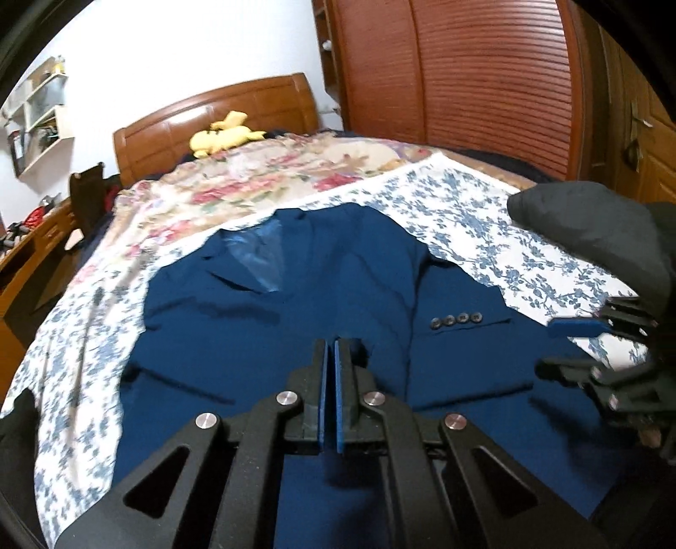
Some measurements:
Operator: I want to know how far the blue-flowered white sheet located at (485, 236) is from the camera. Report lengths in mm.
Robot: 373
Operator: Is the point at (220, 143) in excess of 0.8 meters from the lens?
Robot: Yes
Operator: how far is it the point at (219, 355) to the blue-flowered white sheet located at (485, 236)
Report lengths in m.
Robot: 0.421
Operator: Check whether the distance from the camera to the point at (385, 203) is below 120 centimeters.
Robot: Yes
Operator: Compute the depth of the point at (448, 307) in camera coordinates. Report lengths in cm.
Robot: 26.2
